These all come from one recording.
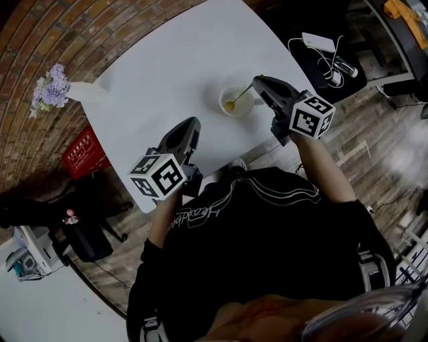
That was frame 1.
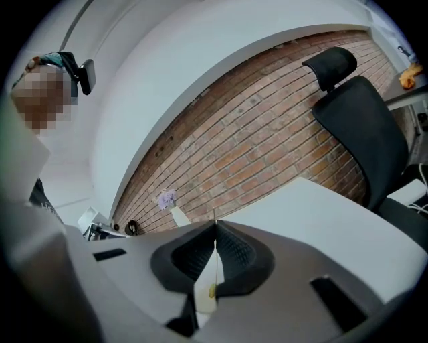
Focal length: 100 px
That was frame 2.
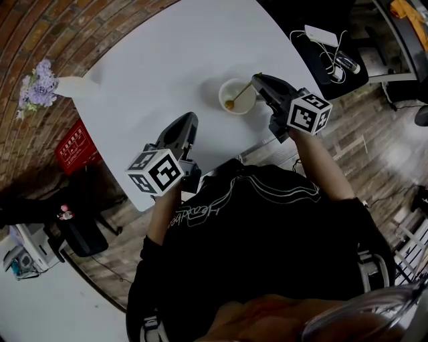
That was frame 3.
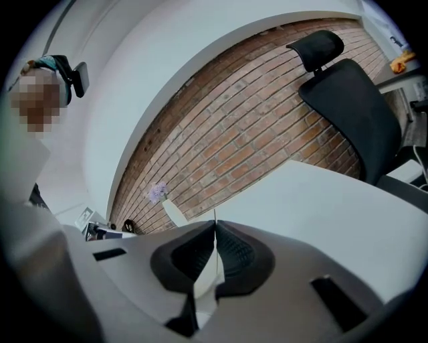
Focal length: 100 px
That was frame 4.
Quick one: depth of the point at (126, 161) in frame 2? approximately 70.2 cm
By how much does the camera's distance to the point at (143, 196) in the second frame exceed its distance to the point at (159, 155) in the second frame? approximately 15.1 cm
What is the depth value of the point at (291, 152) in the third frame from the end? approximately 44.6 cm
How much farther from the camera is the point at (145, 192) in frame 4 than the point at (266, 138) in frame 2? 32.3 cm
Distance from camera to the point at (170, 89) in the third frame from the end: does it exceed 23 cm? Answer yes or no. yes
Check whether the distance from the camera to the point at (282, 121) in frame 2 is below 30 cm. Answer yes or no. no
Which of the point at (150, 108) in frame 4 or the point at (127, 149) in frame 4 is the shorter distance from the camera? the point at (150, 108) in frame 4
